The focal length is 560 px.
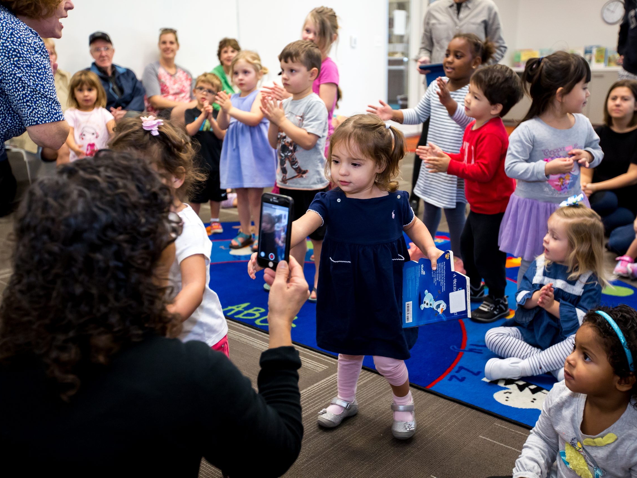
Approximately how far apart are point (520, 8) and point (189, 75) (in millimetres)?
7596

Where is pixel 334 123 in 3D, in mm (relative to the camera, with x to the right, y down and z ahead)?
(88, -651, 3163)

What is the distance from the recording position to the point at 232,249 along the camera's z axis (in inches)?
145

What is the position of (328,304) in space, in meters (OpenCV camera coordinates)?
(0.03, 0.20, 1.69)

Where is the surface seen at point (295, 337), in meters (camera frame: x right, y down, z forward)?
(-0.10, 0.43, 2.44)

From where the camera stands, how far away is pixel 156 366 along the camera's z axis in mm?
723

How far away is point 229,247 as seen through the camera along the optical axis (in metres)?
3.72

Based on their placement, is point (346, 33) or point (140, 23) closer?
point (140, 23)

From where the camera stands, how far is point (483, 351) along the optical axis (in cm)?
228

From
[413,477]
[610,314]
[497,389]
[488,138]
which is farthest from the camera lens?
[488,138]

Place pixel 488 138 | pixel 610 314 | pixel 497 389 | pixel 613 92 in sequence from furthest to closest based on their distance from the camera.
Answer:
1. pixel 613 92
2. pixel 488 138
3. pixel 497 389
4. pixel 610 314

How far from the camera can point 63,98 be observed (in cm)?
472

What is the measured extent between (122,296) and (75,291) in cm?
6

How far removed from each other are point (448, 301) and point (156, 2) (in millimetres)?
4873

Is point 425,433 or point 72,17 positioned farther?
point 72,17

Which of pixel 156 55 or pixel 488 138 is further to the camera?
pixel 156 55

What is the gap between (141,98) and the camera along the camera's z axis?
4912mm

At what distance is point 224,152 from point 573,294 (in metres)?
2.21

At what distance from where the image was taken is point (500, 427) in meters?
1.75

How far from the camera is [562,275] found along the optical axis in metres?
2.09

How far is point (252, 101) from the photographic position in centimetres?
337

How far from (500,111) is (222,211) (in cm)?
286

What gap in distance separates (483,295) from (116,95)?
3475 millimetres
